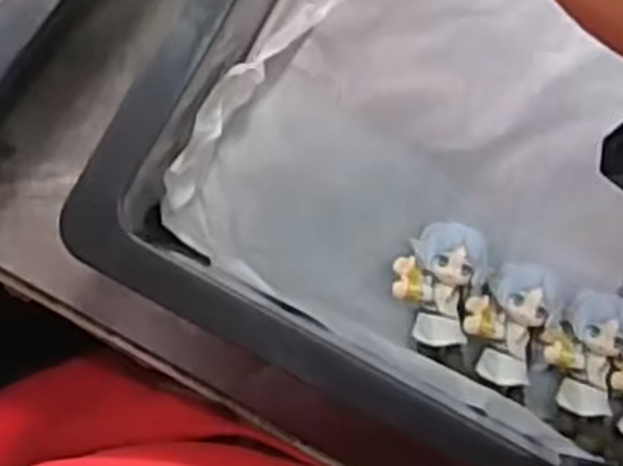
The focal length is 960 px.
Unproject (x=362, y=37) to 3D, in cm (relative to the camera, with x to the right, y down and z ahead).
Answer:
(2.2, -8.6, 41.8)

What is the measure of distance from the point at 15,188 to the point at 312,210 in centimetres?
13.1

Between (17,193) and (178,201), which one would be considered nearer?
(178,201)

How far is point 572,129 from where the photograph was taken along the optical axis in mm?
422

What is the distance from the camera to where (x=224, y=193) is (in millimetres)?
412

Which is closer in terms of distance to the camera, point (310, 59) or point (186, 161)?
point (186, 161)

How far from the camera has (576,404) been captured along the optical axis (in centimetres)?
39.6

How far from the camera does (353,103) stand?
41.5 centimetres

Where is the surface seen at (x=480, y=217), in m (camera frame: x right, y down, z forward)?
(0.073, -0.007, 0.415)

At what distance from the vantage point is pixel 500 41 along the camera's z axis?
0.422 meters

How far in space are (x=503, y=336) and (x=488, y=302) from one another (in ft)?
0.052

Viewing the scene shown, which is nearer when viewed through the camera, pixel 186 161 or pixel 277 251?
pixel 186 161

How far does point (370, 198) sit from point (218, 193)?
65 millimetres

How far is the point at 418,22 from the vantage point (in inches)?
16.50

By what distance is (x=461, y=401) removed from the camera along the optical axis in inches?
15.07

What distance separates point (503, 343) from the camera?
0.391 metres

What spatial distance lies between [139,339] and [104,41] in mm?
131

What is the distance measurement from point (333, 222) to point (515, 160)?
85mm

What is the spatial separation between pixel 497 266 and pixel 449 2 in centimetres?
11.8

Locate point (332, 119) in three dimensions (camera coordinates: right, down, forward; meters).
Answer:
(0.009, -0.049, 0.416)

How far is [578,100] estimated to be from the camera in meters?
0.425
